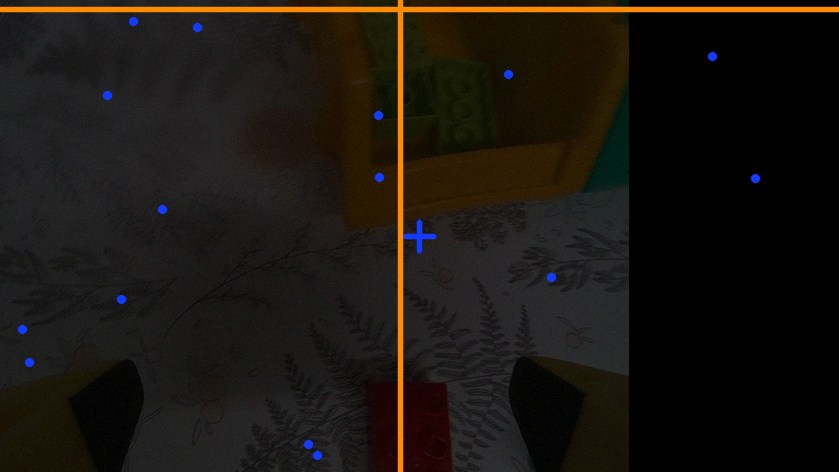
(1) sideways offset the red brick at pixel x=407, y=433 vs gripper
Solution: 3.5 centimetres to the right
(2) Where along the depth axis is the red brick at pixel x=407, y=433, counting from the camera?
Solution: 15.6 centimetres
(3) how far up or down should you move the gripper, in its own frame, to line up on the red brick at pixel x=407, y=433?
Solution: 6.9 centimetres down
